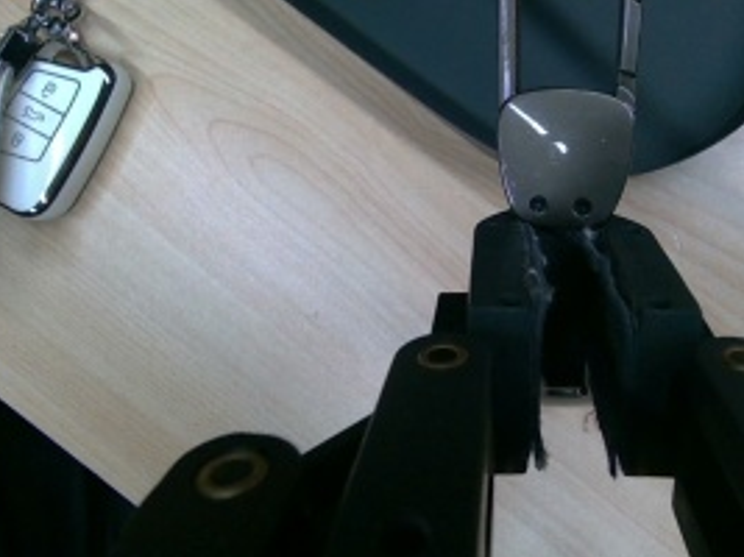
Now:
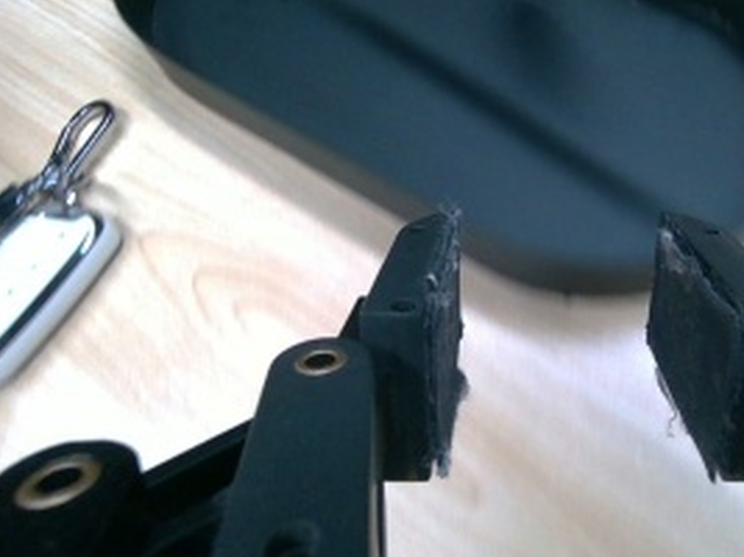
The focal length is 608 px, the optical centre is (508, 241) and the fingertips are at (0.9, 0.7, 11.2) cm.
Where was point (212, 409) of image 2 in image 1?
[242, 245]
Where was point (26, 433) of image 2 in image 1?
[95, 253]
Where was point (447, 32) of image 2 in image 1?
out of view
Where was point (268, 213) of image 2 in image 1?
[269, 63]
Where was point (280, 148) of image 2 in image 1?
out of view
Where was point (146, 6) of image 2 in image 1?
out of view
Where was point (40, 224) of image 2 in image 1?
[55, 72]
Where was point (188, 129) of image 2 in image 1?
out of view
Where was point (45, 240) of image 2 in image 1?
[66, 89]
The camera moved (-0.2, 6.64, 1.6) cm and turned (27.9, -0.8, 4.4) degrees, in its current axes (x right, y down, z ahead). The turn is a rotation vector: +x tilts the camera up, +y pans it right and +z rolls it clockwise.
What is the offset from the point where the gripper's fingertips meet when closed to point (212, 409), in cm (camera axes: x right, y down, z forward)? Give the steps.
In image 1: (242, 245)
Lens distortion: small
With the camera's turn undone = (242, 245) rotated by (-27.9, 0.8, -4.4) degrees = (228, 591)
Shift in y = 591 − 409 = 182 px
Pixels from centre = 591 − 241 = 350 px
Depth = (focal length × move down − pixels from centre × move ahead) ÷ shift = (608 × 6.64 − 350 × 1.6) ÷ 182 = (4037.12 − 560) ÷ 182 = 3477.12 ÷ 182 = 19.1 cm
Right of the camera = (x − centre x) × depth ÷ focal length = (212 − 508) × 19.1 ÷ 608 = -9.3 cm
Down from the camera = (y − centre y) × depth ÷ focal length = (409 − 241) × 19.1 ÷ 608 = 5.3 cm
Offset = (right, down, depth) − fingertips = (-9.3, 5.3, 19.1) − (0.9, 0.7, 11.2) = (-10.2, 4.6, 7.9) cm
Between the fingers? no
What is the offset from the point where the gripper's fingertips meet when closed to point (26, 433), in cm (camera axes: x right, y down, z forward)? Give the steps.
In image 1: (95, 253)
Lens distortion: small
With the camera's turn undone = (95, 253) rotated by (-27.9, 0.8, -4.4) degrees = (58, 616)
Shift in y = 616 − 433 = 183 px
Pixels from centre = 616 − 241 = 375 px
Depth = (focal length × move down − pixels from centre × move ahead) ÷ shift = (608 × 6.64 − 375 × 1.6) ÷ 183 = (4037.12 − 600) ÷ 183 = 3437.12 ÷ 183 = 18.8 cm
Right of the camera ≈ -15.1 cm
Down from the camera ≈ 6.0 cm
Offset = (right, down, depth) − fingertips = (-15.1, 6.0, 18.8) − (0.9, 0.7, 11.2) = (-16.0, 5.3, 7.6) cm
Between the fingers? no
